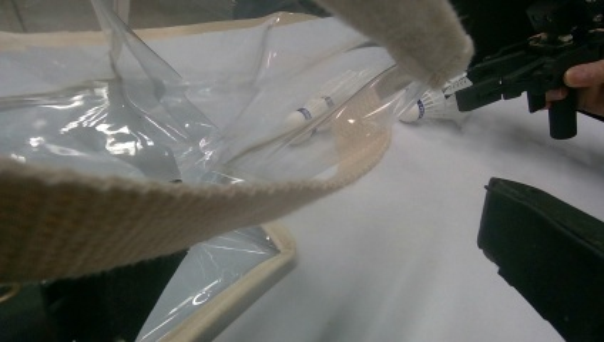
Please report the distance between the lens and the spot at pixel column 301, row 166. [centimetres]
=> 24.9
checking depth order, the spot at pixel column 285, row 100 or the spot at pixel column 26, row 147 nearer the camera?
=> spot at pixel column 26, row 147
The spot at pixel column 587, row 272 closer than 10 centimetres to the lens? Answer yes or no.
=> Yes
